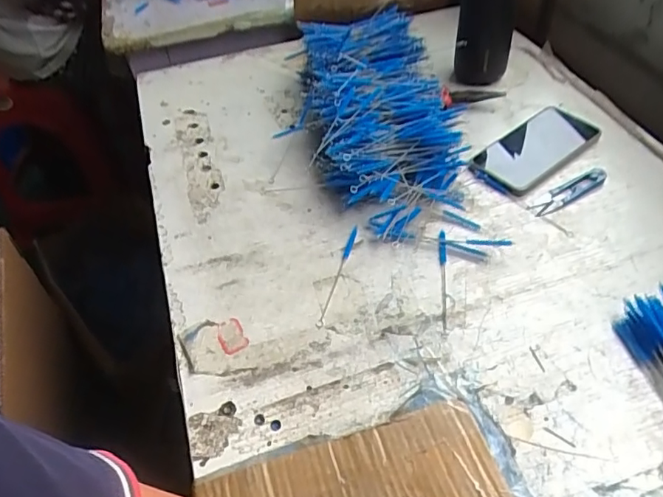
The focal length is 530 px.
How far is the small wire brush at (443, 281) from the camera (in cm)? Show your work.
Opposite edges: (441, 229), (444, 333)
Physical size across the view ~ 10.1 cm
Size in pixels = sqrt((444 - 441)**2 + (333 - 229)**2) = 104 px
Depth = focal length * physical size / size in pixels = 530 * 10.1 / 104 = 51.5 cm
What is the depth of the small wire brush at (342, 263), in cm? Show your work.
Opposite edges: (356, 226), (317, 326)
Physical size across the view ~ 10.7 cm
Size in pixels = sqrt((356 - 317)**2 + (326 - 226)**2) = 107 px
Depth = focal length * physical size / size in pixels = 530 * 10.7 / 107 = 53.0 cm
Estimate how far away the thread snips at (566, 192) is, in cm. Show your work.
Opposite edges: (531, 210), (605, 172)
Physical size across the view ~ 9.2 cm
Size in pixels = sqrt((605 - 531)**2 + (210 - 172)**2) = 83 px
Depth = focal length * physical size / size in pixels = 530 * 9.2 / 83 = 58.7 cm
